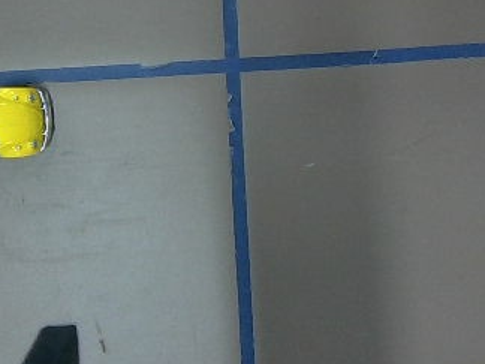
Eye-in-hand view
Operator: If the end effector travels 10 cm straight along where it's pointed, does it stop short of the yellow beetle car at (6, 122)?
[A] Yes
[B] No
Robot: [A]
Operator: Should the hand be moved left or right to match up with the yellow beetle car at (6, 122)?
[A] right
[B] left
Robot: [B]
